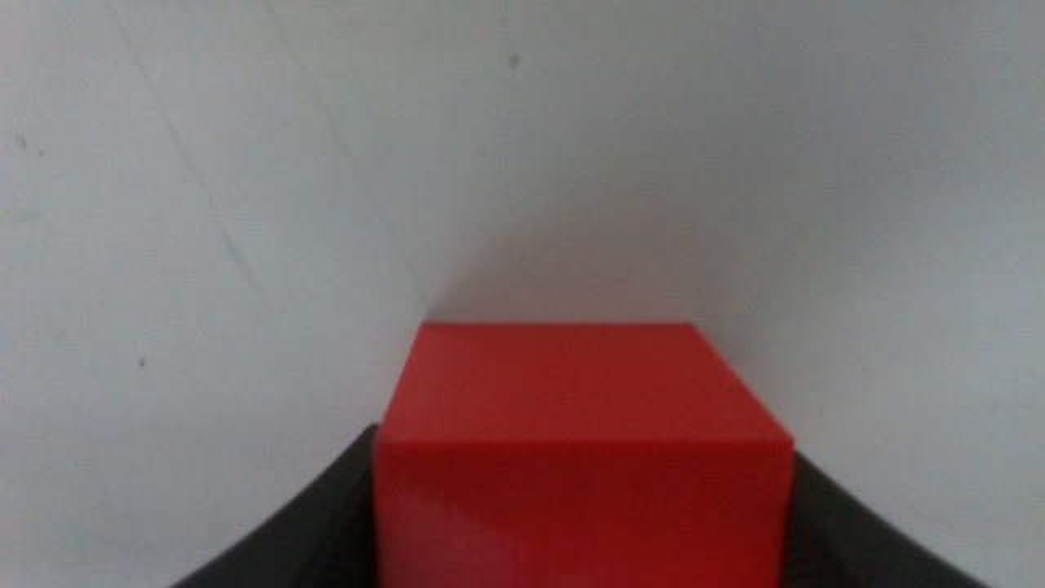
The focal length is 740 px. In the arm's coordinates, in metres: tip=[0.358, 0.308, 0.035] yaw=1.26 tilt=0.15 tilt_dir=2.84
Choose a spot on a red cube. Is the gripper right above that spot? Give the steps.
Red cube: pixel (580, 433)
Where the gripper would land: (564, 489)
Gap right in the picture ≈ 0.002 m
Gap up in the picture ≈ 0.017 m
Picture right, in the arm's axes = (cos(yaw), sin(yaw)) = (cos(1.26), sin(1.26)) = (0.306, 0.952)
Picture up, in the arm's axes = (-sin(yaw), cos(yaw)) = (-0.952, 0.306)
Move = gap right × picture right + gap up × picture up = 0.002 × (0.306, 0.952) + 0.017 × (-0.952, 0.306) = (-0.016, 0.007) m
New position = tip + move = (0.358, 0.308) + (-0.016, 0.007) = (0.342, 0.315) m
Distance to move = √((-0.016)² + 0.007²) = 0.017 m
Lined up (within 0.02 m)? 0.017 < 0.02, so yes
